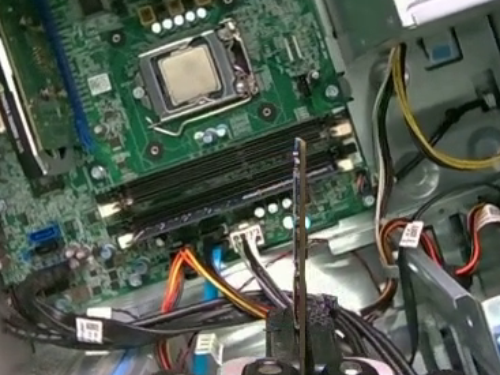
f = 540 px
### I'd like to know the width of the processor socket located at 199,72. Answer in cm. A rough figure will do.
5 cm

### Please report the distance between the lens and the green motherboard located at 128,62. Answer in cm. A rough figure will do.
34 cm

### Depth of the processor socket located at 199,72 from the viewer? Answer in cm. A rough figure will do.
34 cm

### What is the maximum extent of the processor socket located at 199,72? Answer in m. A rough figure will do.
0.07 m

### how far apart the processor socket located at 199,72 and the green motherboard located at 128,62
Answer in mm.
47 mm

